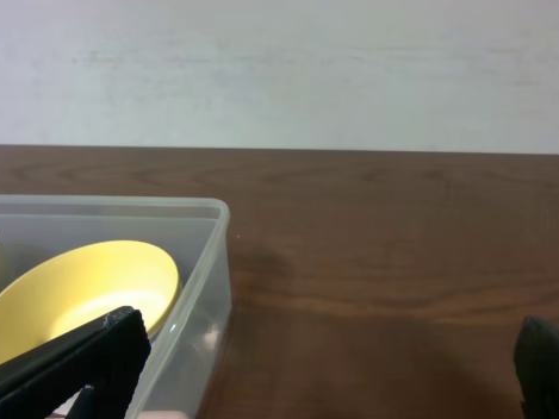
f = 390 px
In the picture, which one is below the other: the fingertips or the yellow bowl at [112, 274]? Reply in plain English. In the picture, the fingertips are below the yellow bowl at [112, 274].
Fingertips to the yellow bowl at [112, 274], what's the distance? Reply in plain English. The yellow bowl at [112, 274] sits 0.258 m from the gripper's fingertips.
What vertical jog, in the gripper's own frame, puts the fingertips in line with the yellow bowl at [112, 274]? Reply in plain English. For the arm to point straight at the yellow bowl at [112, 274], its up/down shift in gripper coordinates is 0.100 m down.
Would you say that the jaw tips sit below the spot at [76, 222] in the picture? Yes.
